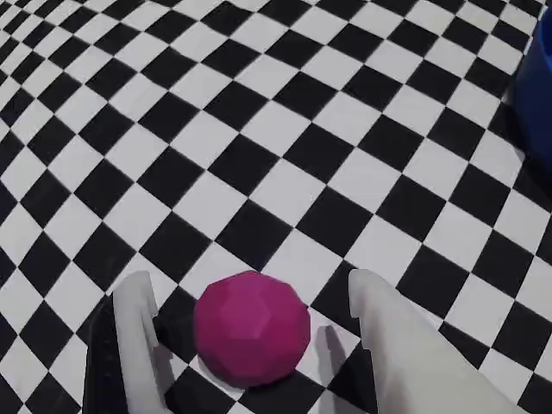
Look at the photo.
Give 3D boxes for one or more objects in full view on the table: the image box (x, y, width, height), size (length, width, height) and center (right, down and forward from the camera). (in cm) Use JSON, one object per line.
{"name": "magenta faceted ball", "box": [194, 271, 116, 116], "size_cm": [3.2, 3.0, 3.1], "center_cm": [-0.6, 3.7, 13.2]}

